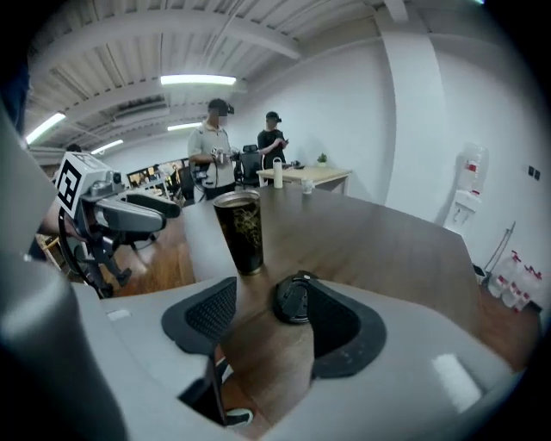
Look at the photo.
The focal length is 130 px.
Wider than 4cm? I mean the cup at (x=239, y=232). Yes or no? yes
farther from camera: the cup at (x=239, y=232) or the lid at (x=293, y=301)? The cup is further.
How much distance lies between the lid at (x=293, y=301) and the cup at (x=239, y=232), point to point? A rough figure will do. Roughly 14cm in a straight line.
